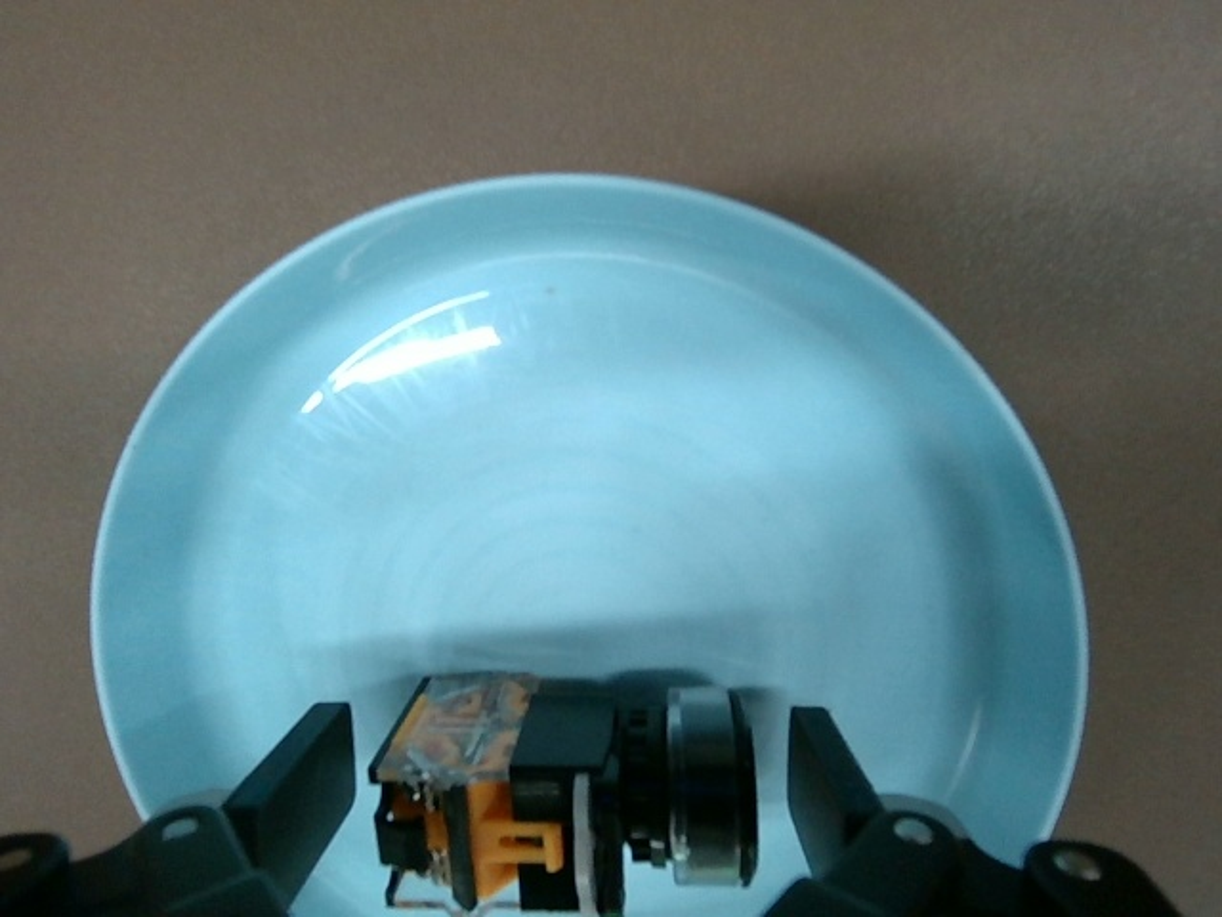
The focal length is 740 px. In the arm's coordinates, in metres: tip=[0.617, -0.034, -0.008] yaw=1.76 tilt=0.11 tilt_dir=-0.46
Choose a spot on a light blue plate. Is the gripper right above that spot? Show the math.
Light blue plate: pixel (569, 425)
Where the gripper would land: (570, 746)
Error right in the image ≈ 0.004 m
Error up in the image ≈ 0.074 m
Image right, in the arm's axes = (cos(yaw), sin(yaw)) = (cos(1.76), sin(1.76)) = (-0.188, 0.982)
Image up, in the arm's axes = (-sin(yaw), cos(yaw)) = (-0.982, -0.188)
Move = error right × image right + error up × image up = 0.004 × (-0.188, 0.982) + 0.074 × (-0.982, -0.188) = (-0.073, -0.010) m
Goal = tip + move = (0.617, -0.034) + (-0.073, -0.010) = (0.544, -0.044) m
Length of the move = √((-0.073)² + (-0.010)²) = 0.074 m
Lined up (within 0.02 m)? 0.074 ≥ 0.02, so no
